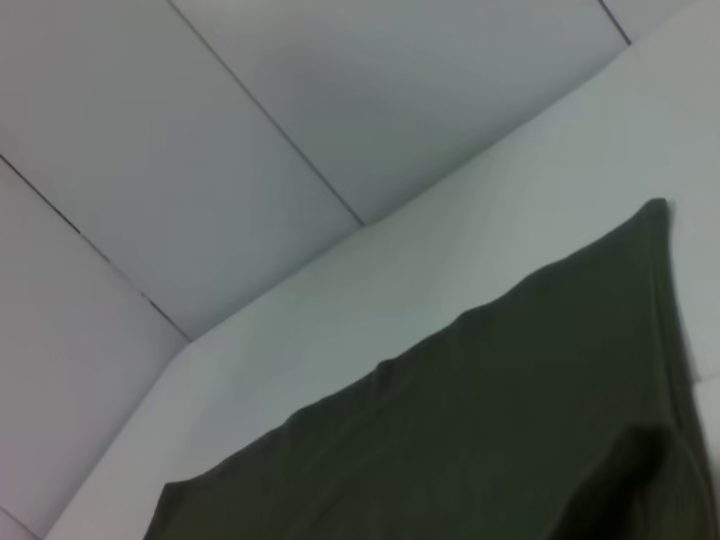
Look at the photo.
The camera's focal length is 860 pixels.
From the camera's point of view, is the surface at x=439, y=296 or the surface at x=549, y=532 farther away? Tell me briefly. It's the surface at x=439, y=296.
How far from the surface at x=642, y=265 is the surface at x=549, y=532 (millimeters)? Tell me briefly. Just about 234 mm.
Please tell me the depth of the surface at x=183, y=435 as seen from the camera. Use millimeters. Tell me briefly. The depth is 966 mm.
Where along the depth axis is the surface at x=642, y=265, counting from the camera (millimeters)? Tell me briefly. 528 mm, roughly.
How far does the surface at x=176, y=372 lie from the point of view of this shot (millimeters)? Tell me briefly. It's 1236 mm away.
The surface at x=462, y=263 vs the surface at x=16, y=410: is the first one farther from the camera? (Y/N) N
